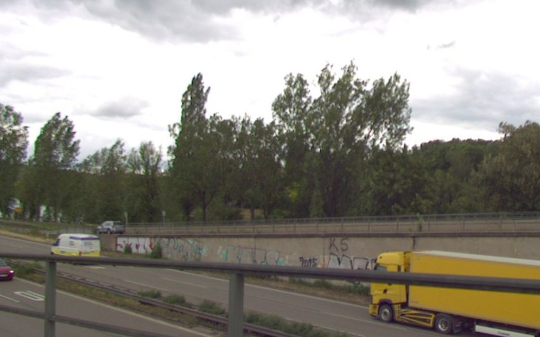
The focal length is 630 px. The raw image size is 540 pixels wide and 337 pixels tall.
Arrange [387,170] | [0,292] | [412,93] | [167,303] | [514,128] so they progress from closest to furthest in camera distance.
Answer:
[167,303]
[0,292]
[514,128]
[387,170]
[412,93]

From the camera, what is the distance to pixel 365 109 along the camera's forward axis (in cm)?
6262

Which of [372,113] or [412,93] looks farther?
[372,113]

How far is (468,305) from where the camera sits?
30.1 metres

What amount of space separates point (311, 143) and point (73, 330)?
38211mm

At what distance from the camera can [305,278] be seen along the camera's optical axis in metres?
47.2

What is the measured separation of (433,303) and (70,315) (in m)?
19.5

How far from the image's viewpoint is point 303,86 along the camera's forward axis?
2655 inches

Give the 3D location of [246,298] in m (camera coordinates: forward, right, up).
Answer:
(42.35, -1.53, -8.47)

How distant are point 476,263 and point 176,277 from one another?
96.3ft

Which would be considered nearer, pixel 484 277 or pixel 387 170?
pixel 484 277

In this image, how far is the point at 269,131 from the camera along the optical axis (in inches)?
2780

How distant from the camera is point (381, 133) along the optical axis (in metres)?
70.2

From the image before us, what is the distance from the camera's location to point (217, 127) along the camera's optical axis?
69267mm

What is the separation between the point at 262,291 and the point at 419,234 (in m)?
13.0

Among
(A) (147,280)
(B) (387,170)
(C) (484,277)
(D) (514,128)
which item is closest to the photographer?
(C) (484,277)

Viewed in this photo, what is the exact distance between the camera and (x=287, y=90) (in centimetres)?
6707

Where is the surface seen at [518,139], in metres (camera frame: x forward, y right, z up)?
(44.48, 18.05, 2.13)

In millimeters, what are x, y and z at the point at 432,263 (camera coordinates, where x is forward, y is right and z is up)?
(31434, 8321, -4692)

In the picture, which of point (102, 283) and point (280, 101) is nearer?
point (102, 283)

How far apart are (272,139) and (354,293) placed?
1100 inches

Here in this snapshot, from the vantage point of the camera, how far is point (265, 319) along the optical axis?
28.9 m

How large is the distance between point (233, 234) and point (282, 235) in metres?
16.2
